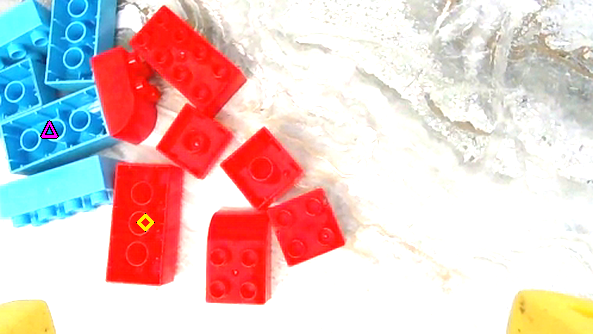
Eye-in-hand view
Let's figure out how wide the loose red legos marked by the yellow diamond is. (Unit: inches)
~1.4in
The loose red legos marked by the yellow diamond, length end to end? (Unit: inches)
~2.5in
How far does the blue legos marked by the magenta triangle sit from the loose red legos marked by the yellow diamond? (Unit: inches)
~3.1in
